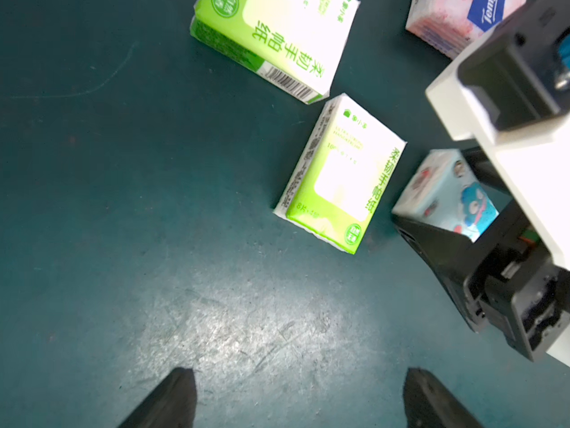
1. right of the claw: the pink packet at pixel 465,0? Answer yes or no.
yes
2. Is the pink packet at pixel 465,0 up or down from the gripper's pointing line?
Up.
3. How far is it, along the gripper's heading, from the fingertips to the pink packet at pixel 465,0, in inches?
About 6.2 inches.
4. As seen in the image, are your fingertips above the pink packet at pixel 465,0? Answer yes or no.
No.
